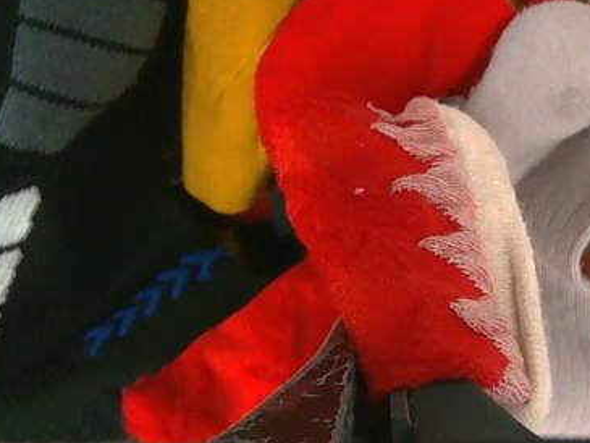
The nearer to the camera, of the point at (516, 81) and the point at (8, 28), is the point at (8, 28).
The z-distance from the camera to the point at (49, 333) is 19.3 cm.
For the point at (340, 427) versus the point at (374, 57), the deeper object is the point at (374, 57).
